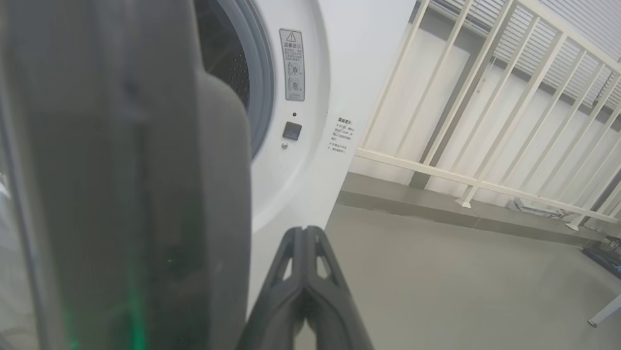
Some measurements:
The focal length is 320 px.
Looking at this photo, would you say point column 443, row 257 is nearer to the camera than point column 491, row 185?
Answer: Yes
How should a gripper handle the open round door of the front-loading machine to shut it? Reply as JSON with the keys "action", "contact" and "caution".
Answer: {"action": "push the door along its hinge arc until it latches", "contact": "press on the outer face near the edge away from the hinge", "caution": "check nothing is caught in the opening and do not force the door"}
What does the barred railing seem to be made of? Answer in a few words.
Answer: Painted metal
Is point column 439, row 12 farther from the camera than point column 605, row 169, or is it the other way around?
Answer: Point column 605, row 169
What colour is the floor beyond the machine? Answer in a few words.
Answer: Grey
How much distance separates the camera from the pale railing @ column 519, row 78? In m, please. No need to be exact.
Answer: Approx. 1.6 metres
